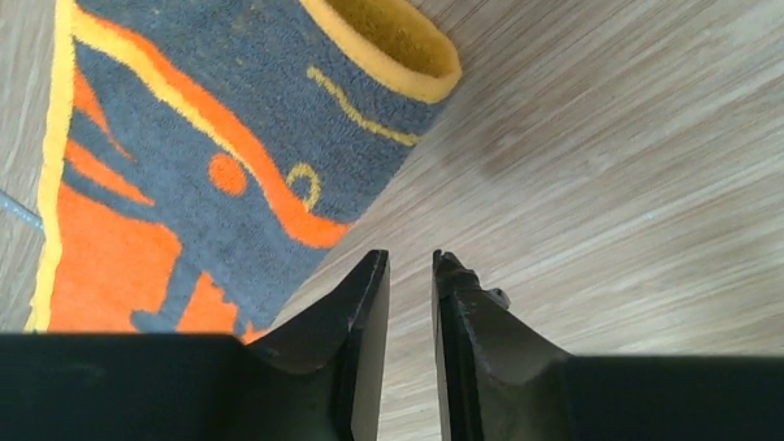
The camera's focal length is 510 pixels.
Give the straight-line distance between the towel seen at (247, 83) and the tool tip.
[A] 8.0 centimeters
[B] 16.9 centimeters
A

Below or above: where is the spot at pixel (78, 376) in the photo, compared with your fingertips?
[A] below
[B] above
A

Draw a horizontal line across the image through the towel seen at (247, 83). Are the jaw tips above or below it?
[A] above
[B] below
B

